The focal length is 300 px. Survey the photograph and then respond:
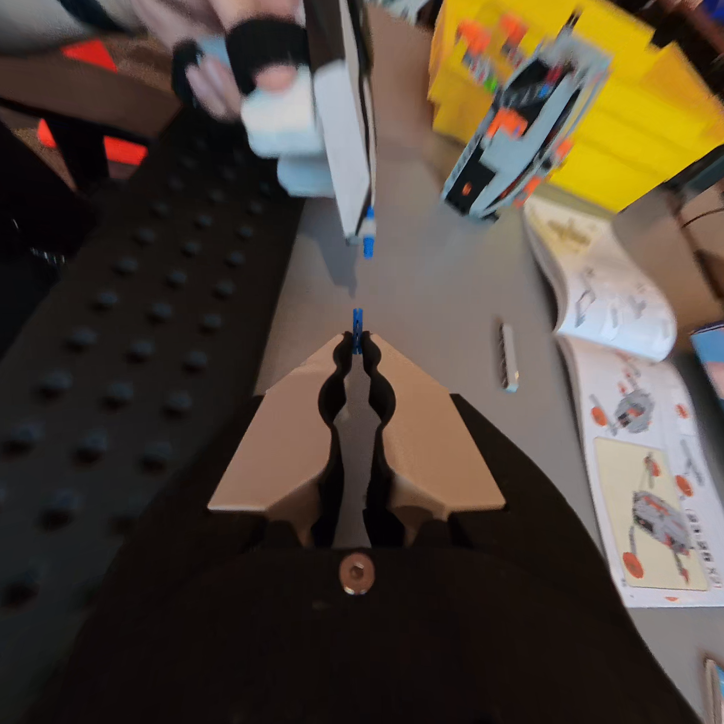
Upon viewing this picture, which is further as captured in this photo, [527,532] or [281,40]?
[281,40]

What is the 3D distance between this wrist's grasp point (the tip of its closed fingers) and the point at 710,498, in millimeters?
303

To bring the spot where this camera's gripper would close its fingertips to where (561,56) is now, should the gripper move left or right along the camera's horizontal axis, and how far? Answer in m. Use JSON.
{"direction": "right", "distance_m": 0.131}

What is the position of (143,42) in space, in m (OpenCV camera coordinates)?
(-0.942, -1.382, 1.312)

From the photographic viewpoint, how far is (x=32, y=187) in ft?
0.611

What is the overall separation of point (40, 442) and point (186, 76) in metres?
0.204

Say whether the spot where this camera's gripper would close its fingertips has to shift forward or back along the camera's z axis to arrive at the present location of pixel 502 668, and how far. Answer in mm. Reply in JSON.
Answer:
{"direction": "back", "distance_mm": 113}

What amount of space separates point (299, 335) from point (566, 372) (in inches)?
8.38

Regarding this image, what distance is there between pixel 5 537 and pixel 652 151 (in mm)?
553

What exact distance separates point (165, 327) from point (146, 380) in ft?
0.089

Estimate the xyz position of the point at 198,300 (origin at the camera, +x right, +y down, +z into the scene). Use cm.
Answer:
(-8.4, -3.2, 15.6)

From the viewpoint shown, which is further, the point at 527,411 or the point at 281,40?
the point at 527,411

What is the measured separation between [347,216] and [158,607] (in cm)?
15.0

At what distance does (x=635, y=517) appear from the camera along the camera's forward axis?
0.205 m

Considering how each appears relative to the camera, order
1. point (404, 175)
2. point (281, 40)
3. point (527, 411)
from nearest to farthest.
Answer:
point (281, 40), point (527, 411), point (404, 175)

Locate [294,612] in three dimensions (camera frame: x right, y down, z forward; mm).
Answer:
(-10, 38, 46)

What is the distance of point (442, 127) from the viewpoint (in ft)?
1.091

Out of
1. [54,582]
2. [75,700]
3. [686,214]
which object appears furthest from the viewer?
[686,214]

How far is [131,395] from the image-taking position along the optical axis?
13.1 cm

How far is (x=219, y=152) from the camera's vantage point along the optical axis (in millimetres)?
202

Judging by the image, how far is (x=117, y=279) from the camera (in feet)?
0.490

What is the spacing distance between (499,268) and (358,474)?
0.220 metres

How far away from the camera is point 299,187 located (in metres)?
0.182

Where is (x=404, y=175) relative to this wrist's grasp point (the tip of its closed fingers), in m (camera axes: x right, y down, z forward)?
(0.042, -0.163, 0.134)

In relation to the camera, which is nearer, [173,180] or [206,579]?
[206,579]

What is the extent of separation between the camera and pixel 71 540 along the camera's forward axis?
107 mm

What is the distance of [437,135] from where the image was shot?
1.096ft
